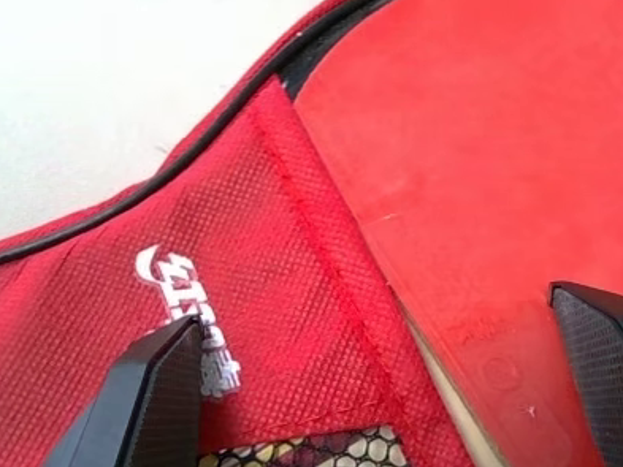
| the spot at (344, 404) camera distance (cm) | 11.7 |
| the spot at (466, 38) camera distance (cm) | 15.1 |
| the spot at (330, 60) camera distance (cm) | 15.5 |
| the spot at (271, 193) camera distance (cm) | 13.9 |
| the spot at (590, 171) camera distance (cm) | 13.5 |
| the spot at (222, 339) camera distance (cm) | 12.7 |
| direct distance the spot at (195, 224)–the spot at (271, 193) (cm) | 1.8 |
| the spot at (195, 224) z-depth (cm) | 13.9 |
